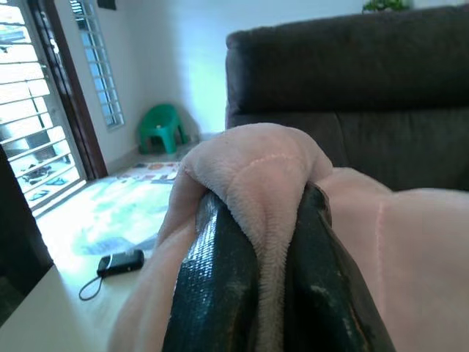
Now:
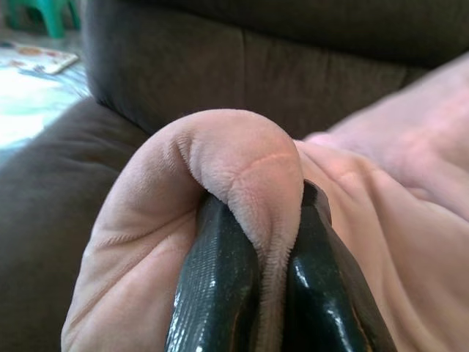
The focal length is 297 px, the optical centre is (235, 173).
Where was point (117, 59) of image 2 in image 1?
hidden
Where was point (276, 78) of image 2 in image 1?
[370, 139]
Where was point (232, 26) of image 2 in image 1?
[328, 112]
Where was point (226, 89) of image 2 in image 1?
[332, 154]
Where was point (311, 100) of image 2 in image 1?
[403, 149]
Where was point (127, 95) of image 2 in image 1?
hidden
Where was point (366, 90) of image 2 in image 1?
[451, 132]
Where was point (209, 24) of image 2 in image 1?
[312, 114]
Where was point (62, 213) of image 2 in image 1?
hidden
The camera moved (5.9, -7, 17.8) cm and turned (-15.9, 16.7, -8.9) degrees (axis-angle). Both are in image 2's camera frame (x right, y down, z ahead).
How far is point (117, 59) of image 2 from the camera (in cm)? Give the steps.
Match in image 1: hidden, so can't triangulate
Estimated depth ≈ 49.5 cm
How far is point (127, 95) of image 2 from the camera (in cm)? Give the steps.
Match in image 1: hidden, so can't triangulate
Estimated depth ≈ 51.5 cm
